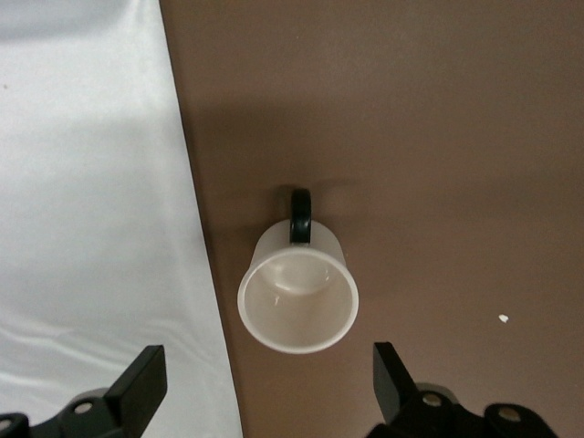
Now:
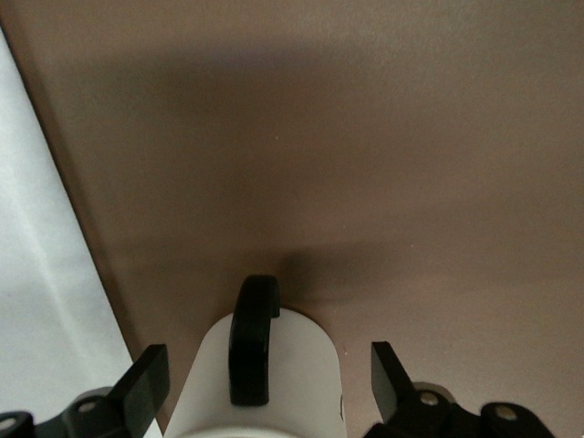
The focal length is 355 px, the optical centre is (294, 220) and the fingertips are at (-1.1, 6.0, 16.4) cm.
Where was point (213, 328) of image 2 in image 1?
[266, 231]
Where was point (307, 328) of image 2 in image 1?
[327, 232]
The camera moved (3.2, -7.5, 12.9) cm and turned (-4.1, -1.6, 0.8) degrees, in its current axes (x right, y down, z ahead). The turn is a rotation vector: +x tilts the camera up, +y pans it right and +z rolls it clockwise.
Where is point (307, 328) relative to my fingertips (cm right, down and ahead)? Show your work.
Match in image 1: (327, 232)
Lens distortion: small
With the camera's turn undone = (327, 232) rotated by (4.1, 1.6, -0.8) degrees = (337, 206)
Disparity in y = 206 - 328 = -122 px
Pixels from centre = 206 - 220 = -14 px
Depth = (focal length * move down - pixels from centre * move ahead) / disparity = (355 * (-7.5) - (-14) * 12.9) / (-122) = (-2662.5 - (-180.6)) / (-122) = -2481.9 / (-122) = 20.3 cm
Right of the camera = (x - centre x) * depth / focal length = (307 - 294) * 20.3 / 355 = 0.7 cm
Down from the camera = (y - centre y) * depth / focal length = (328 - 220) * 20.3 / 355 = 6.2 cm
From the fingertips = (right, down, depth) - fingertips = (0.7, 6.2, 20.3) - (-1.1, 6.0, 16.4) = (1.8, 0.2, 3.9) cm
Is that point where the fingertips would close? no
